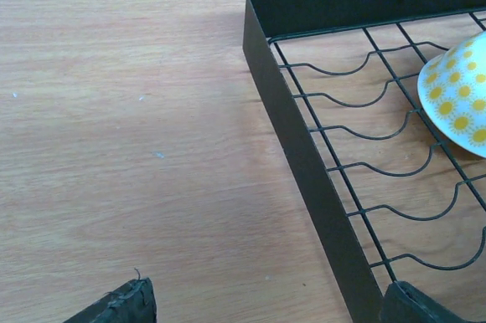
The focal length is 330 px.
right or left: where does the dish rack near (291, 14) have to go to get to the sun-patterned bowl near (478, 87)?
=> right
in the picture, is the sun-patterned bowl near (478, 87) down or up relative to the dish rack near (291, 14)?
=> down
